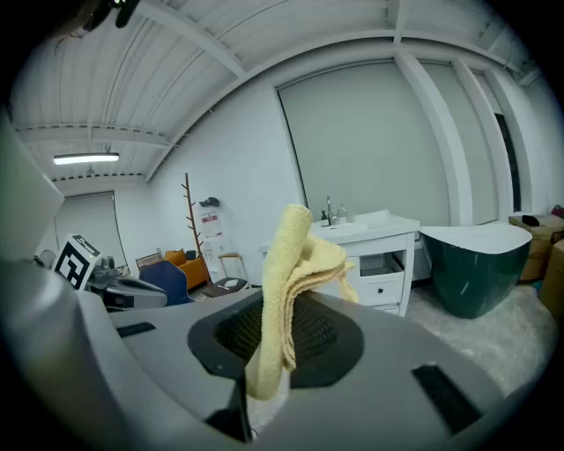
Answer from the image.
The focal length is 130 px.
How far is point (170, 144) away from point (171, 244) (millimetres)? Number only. 2191
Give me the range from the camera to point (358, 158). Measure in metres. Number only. 1.156
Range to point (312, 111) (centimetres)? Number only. 123.7
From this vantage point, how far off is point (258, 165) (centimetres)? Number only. 144.6
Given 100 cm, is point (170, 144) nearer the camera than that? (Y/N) N
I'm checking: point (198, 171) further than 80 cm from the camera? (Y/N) Y
